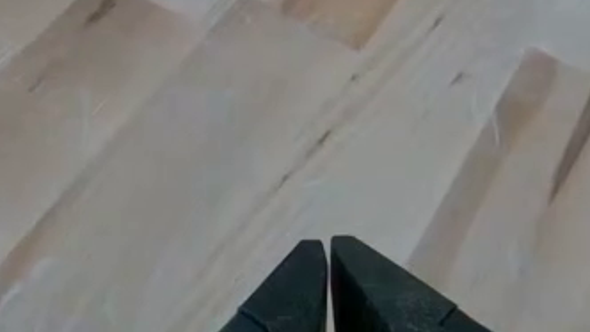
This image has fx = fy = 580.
camera-to-spot at x=464, y=148 distance - 169 mm
the spot at x=585, y=135 depth (from camera) - 174 mm
the spot at x=171, y=316 depth value - 143 mm
the spot at x=430, y=205 to the spot at x=105, y=306 straight line - 90 mm
true distance the spot at x=464, y=148 to the spot at x=585, y=135 - 37 mm
